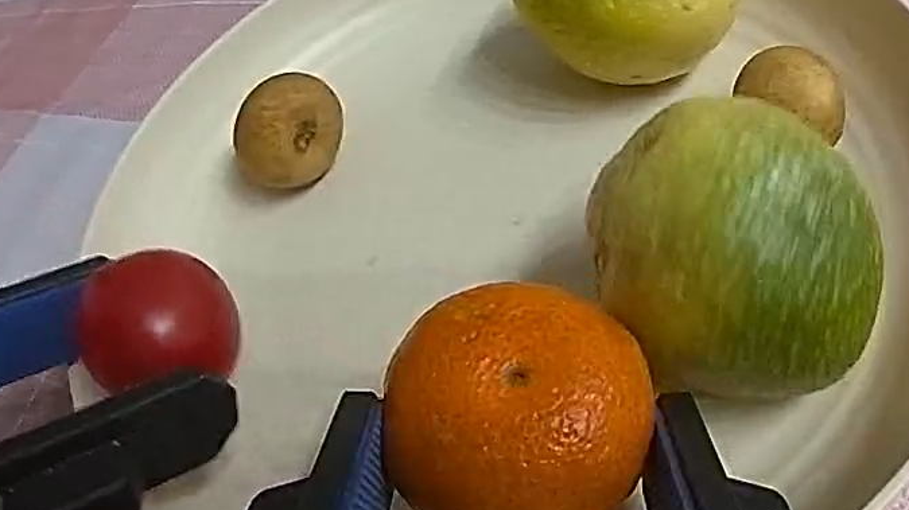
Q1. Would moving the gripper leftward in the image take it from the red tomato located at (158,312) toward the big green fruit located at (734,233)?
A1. no

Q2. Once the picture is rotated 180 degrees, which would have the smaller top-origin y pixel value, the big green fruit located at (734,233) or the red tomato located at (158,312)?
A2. the red tomato

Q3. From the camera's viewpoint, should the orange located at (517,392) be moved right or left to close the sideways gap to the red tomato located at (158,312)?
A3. left

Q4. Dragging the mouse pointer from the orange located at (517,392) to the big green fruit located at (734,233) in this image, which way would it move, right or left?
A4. right

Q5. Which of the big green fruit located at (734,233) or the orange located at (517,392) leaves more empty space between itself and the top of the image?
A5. the orange

